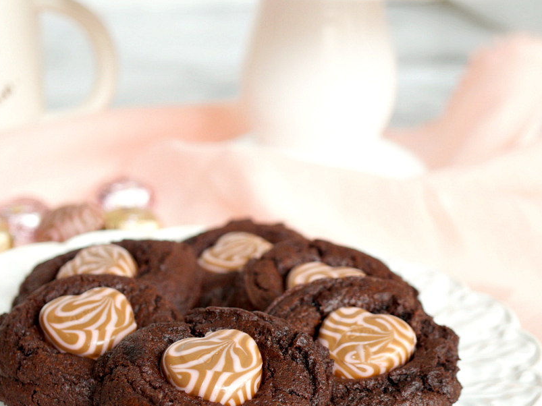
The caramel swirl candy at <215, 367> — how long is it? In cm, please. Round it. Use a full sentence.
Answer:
End to end, the caramel swirl candy at <215, 367> spans about 3 cm.
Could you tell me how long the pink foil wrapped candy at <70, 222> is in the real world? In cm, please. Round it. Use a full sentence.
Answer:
In the real world, the longest dimension of the pink foil wrapped candy at <70, 222> is about 3 cm.
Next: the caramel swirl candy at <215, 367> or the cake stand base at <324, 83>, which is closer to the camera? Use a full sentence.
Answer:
Of the caramel swirl candy at <215, 367> and the cake stand base at <324, 83>, the lower depth value goes to the caramel swirl candy.
